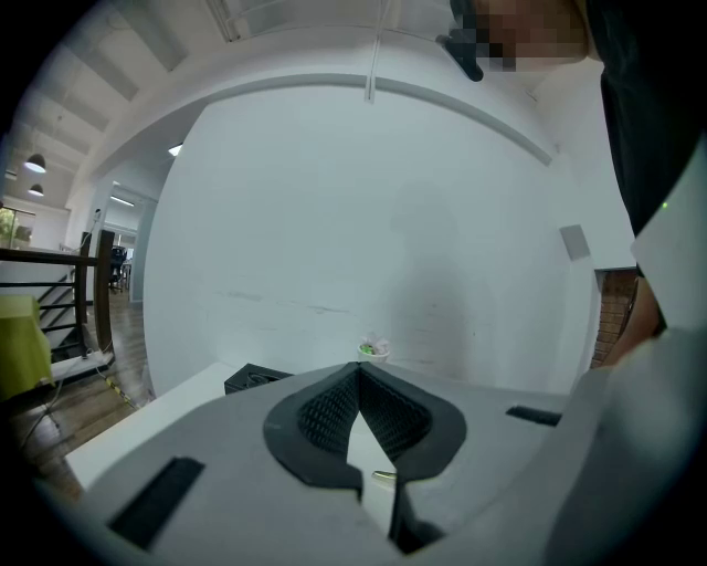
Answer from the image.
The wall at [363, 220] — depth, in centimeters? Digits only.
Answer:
54.8
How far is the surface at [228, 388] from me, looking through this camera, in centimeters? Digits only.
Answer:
33.2
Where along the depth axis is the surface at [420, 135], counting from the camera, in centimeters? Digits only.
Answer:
56.3
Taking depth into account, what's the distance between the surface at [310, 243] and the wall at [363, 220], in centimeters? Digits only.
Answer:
19.6
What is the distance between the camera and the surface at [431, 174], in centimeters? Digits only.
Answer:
56.2
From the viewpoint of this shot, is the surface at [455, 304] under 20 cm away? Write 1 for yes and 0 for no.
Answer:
0
